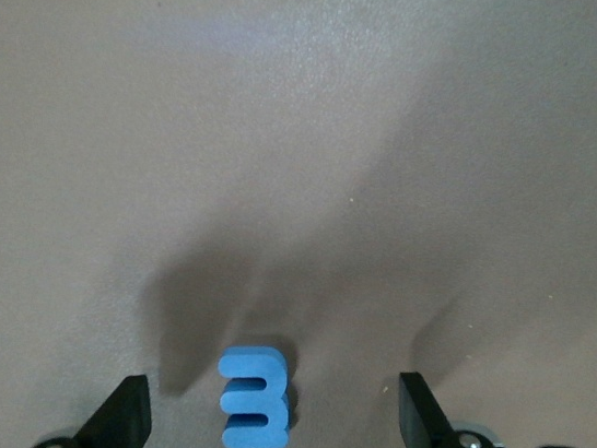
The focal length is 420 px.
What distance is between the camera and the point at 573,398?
0.154 m

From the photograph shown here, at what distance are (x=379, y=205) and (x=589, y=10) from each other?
0.306ft

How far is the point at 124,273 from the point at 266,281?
2.03 inches

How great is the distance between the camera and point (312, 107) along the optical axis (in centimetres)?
14.3

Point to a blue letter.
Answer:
(255, 396)

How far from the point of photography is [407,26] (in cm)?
13.9

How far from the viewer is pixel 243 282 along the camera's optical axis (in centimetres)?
15.2

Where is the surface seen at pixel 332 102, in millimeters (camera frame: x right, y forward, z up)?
(12, 143, 41)

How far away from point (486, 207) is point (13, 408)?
191mm

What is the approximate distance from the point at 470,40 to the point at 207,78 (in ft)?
0.291

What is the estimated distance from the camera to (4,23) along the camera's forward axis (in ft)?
0.468

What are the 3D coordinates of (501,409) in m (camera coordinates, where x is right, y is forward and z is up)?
(0.076, 0.156, -0.069)

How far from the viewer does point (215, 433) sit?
0.525ft

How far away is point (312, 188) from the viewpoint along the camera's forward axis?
14.7 cm

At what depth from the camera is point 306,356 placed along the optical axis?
15.5 centimetres
